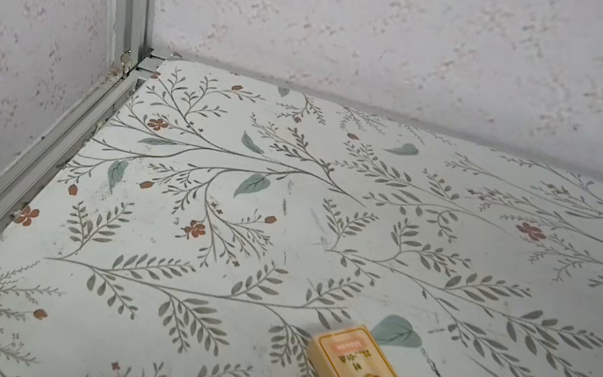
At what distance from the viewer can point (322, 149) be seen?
385 mm

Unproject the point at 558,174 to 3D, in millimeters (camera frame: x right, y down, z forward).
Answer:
(178, -12, 435)

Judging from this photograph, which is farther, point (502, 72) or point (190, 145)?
point (502, 72)

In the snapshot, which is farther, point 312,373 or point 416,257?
point 416,257

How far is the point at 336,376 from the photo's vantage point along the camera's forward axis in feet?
0.778

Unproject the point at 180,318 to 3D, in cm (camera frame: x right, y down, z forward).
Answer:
(-6.5, 6.6, 24.3)

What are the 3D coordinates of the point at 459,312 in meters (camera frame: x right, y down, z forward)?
(0.079, 0.064, 0.306)

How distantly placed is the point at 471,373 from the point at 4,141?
328mm

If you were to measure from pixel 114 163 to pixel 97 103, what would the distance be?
0.310 ft

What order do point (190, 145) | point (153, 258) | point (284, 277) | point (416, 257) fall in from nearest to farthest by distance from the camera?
1. point (153, 258)
2. point (284, 277)
3. point (416, 257)
4. point (190, 145)

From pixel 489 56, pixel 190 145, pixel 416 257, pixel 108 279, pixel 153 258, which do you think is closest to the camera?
pixel 108 279

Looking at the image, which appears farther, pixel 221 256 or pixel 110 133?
pixel 110 133

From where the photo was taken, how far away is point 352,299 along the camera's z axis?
289 millimetres

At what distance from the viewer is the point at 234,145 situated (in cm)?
36.4

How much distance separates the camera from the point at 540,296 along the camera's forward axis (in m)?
0.333

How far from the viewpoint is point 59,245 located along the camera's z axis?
0.819 feet

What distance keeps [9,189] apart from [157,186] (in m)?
0.105

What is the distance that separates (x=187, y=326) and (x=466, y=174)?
0.252 m

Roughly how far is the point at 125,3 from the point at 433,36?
27.5 centimetres

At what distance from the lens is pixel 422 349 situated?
27.9 cm

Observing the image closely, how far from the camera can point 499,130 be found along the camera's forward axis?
47.8 centimetres

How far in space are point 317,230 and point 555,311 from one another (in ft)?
0.427

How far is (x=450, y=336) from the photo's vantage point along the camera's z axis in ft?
0.954
